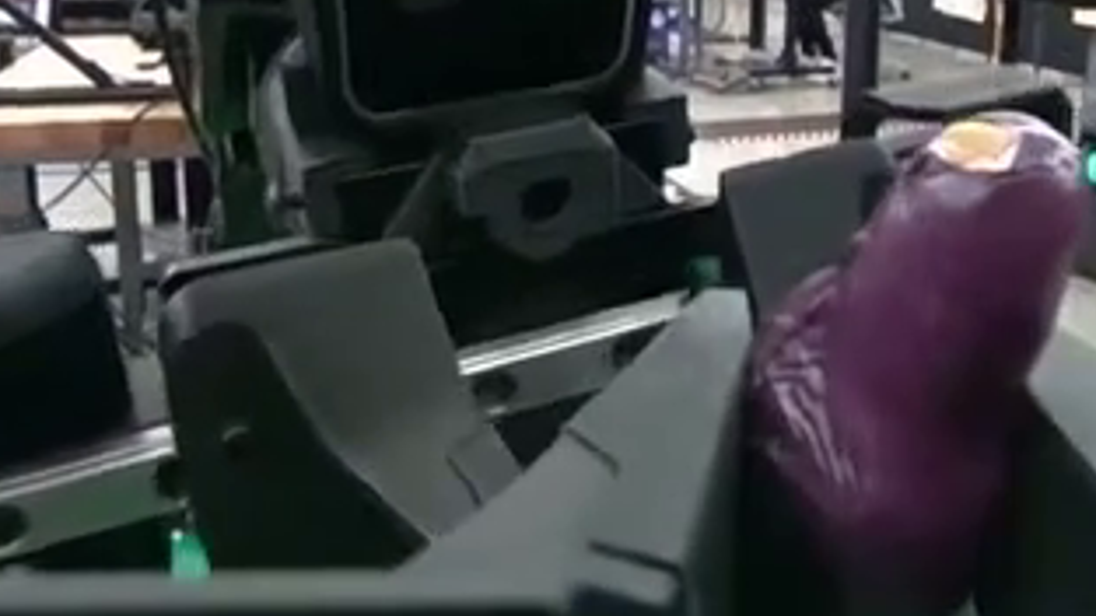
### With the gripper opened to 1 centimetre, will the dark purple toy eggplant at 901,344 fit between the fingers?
No.

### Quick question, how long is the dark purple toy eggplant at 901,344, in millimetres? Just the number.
36

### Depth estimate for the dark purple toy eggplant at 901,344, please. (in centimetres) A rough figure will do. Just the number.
8

